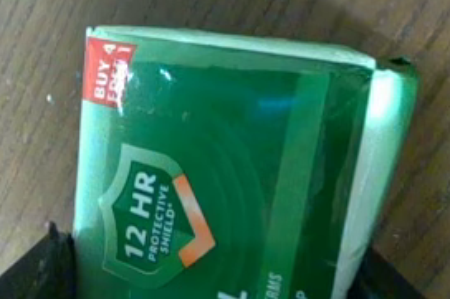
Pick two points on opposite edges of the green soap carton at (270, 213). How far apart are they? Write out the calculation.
Physical size ≈ 4.6 cm
Edge pixels: (75, 201), (377, 221)
Size in pixels = √((377 − 75)² + (221 − 201)²) = 303 px
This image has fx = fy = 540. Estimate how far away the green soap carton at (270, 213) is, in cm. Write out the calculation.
Depth = focal length × physical size ÷ size in pixels = 540 × 4.6 ÷ 303 = 8.2 cm
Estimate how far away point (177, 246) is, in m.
0.08
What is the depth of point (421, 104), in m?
0.09
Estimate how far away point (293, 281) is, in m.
0.07
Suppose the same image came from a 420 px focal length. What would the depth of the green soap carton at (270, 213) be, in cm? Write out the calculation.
Depth = focal length × physical size ÷ size in pixels = 420 × 4.6 ÷ 303 = 6.4 cm
